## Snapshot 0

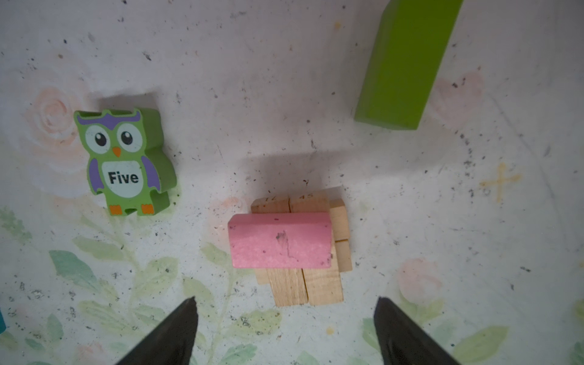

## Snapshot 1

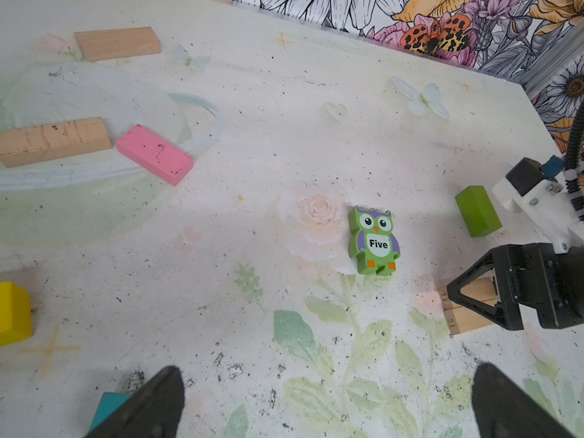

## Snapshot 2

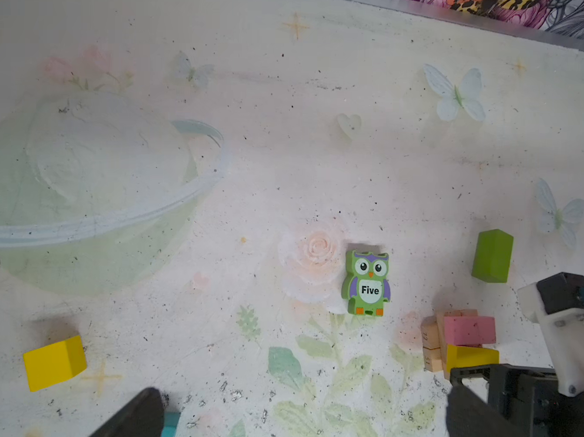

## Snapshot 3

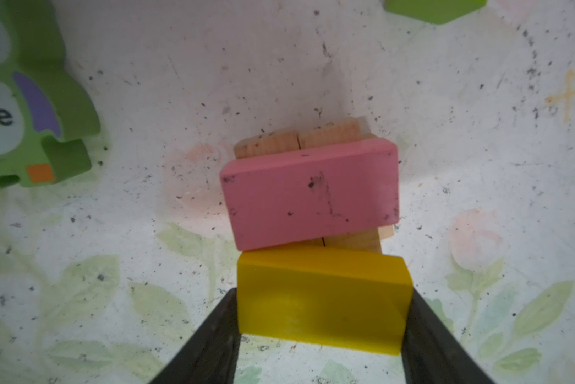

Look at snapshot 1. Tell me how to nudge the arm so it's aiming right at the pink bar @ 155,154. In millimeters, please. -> Left 161 millimeters / up 4 millimeters.
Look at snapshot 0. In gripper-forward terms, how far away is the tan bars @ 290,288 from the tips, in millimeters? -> 39 millimeters.
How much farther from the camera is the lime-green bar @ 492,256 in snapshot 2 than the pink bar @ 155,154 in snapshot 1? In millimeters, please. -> 96 millimeters.
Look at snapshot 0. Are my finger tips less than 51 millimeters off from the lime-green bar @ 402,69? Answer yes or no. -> No.
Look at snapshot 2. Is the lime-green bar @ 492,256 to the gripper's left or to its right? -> Right.
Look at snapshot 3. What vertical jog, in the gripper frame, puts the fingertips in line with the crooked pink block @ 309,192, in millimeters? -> Up 43 millimeters.
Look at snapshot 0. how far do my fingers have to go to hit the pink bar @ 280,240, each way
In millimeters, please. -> Left 2 millimeters / up 11 millimeters / forward 32 millimeters.
